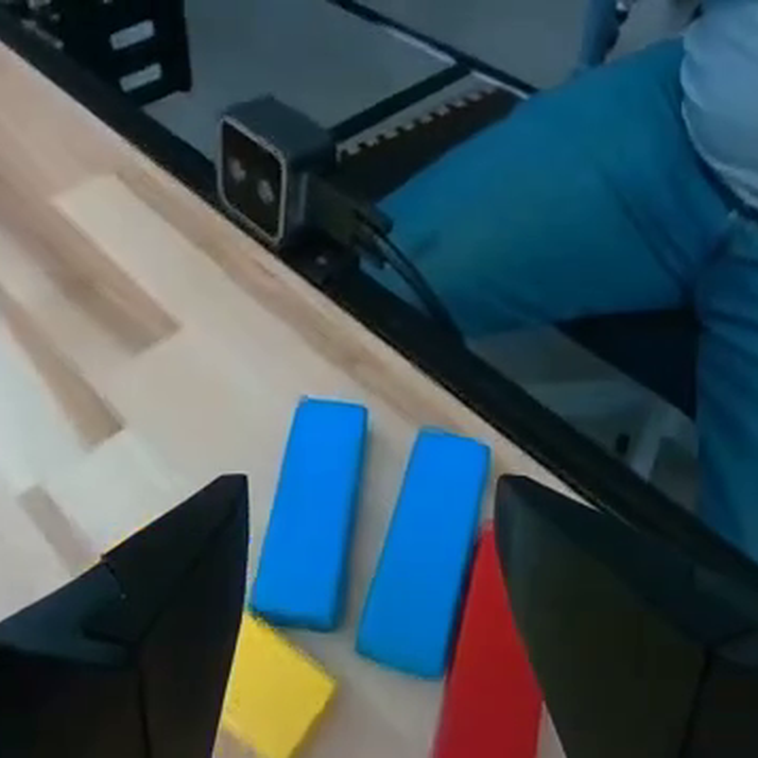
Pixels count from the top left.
**To make the blue block at 404,635's bounding box enclose the yellow block at 281,688 as well, do you extend it on the right or left side?**
left

**In a Ken Burns effect going from the blue block at 404,635 to the yellow block at 281,688, does the view drift left or right?**
left

